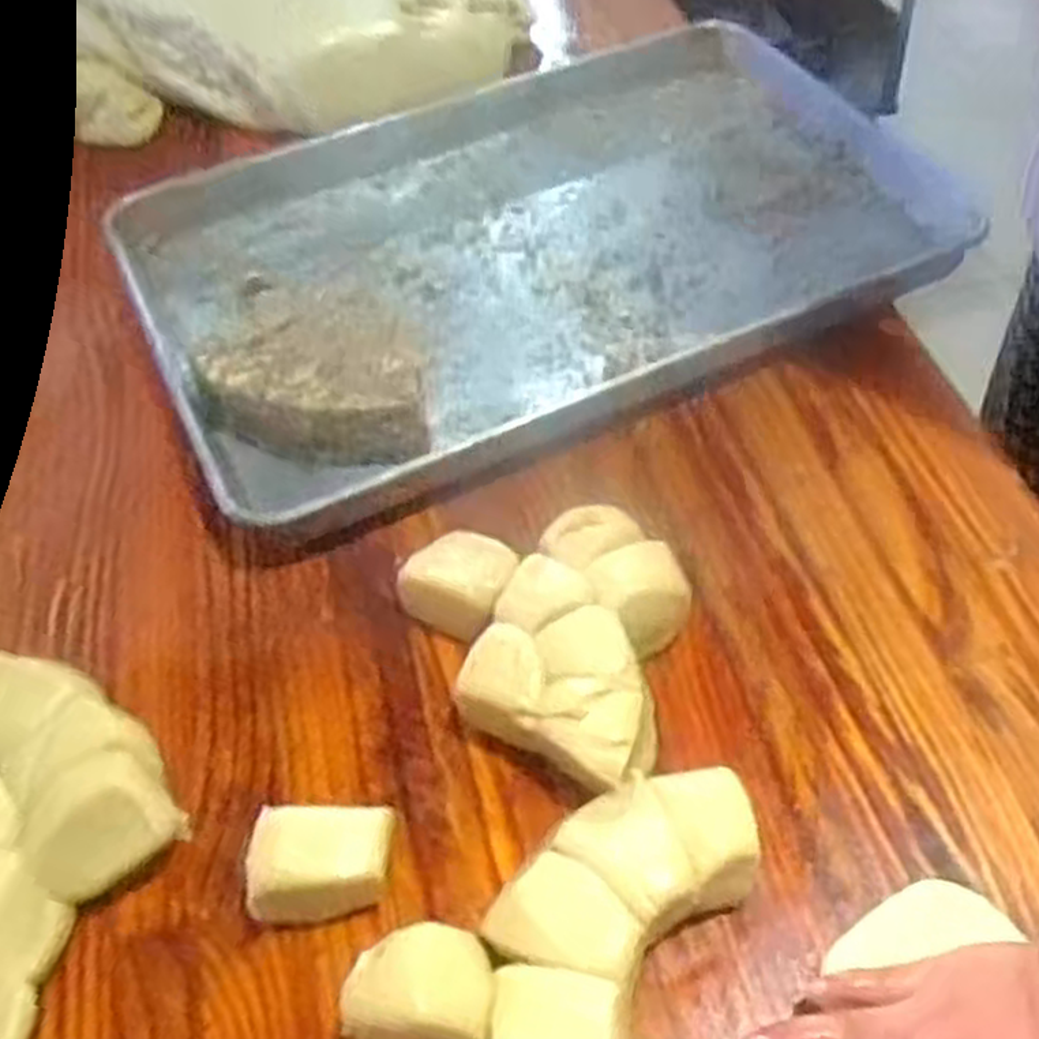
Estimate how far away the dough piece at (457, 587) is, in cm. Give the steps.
Opposite edges: (481, 534), (434, 631)
True span ≈ 6.5 cm
Span in the image = √((481 - 434)² + (631 - 534)²) = 108 px
Focal length ≈ 1040 px
Depth = focal length × true span / span in the image = 1040 × 6.5 / 108 = 62.6 cm
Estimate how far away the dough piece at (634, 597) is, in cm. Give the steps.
Opposite edges: (606, 553), (670, 644)
True span ≈ 6.5 cm
Span in the image = √((670 - 606)² + (644 - 553)²) = 111 px
Depth = focal length × true span / span in the image = 1040 × 6.5 / 111 = 60.9 cm
